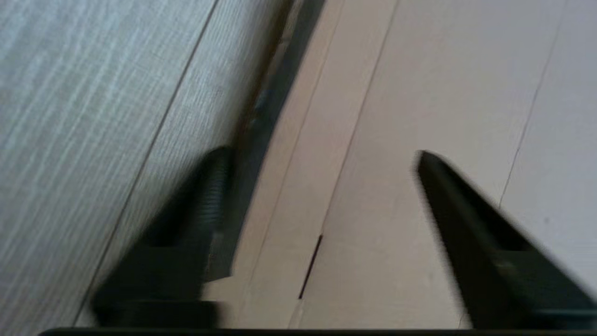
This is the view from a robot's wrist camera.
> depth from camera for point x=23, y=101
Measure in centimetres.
Somewhere near 9.9 cm.
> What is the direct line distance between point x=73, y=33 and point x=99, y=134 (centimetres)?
I get 3.5 cm.
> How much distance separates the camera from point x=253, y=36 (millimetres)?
142 mm.
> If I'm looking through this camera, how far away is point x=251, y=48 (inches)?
It's 5.6 in away.
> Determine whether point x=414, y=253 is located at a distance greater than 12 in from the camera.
no
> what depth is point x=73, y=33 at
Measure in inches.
I'd estimate 4.1 in.
